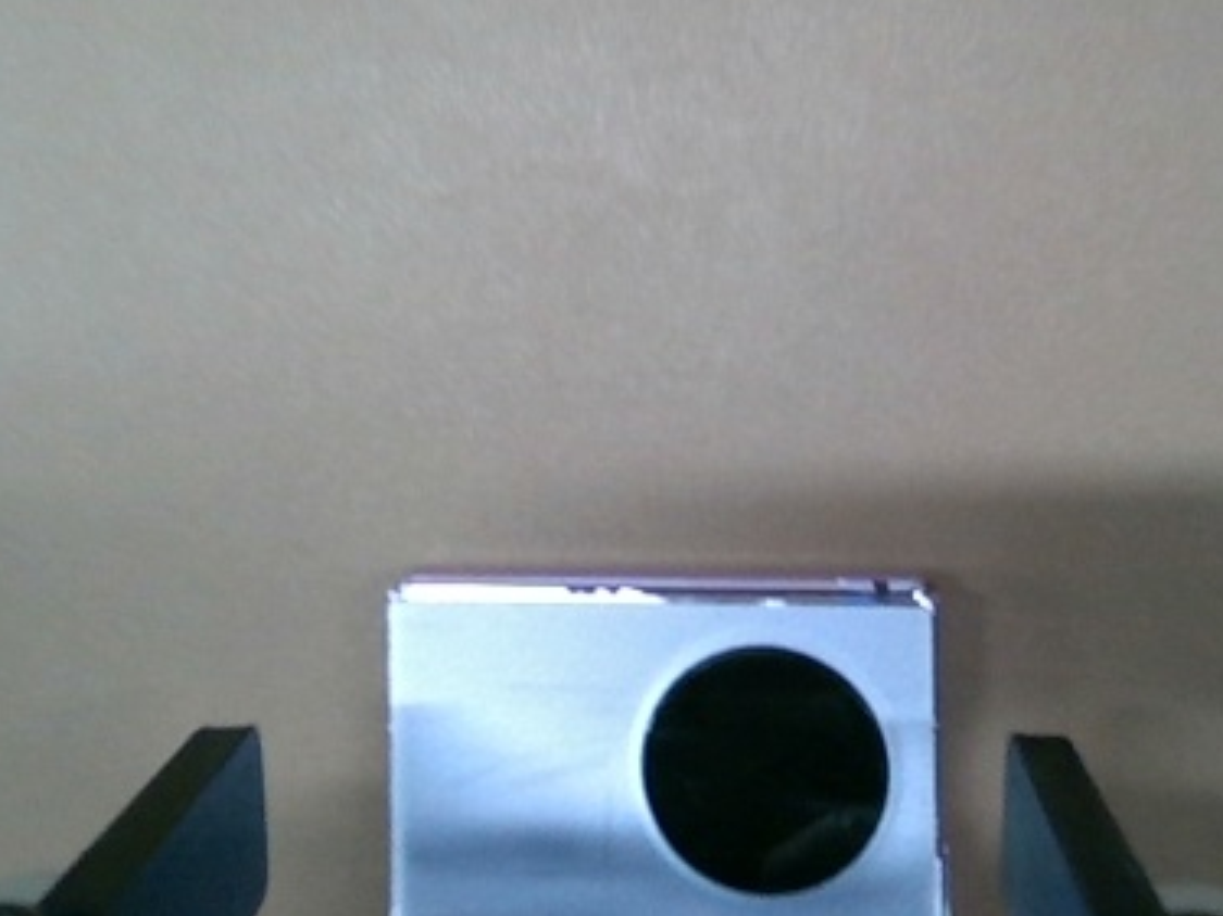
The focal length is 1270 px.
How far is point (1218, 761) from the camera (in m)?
0.17
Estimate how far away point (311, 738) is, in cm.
18.7
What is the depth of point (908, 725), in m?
0.16
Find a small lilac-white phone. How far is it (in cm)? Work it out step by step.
Location: (657, 823)
Edge pixels: (392, 831), (937, 831)
Apparent span = 937 − 392 = 545 px
True span ≈ 7.1 cm
Distance = focal length × true span / apparent span = 1270 × 7.1 / 545 = 16.5 cm
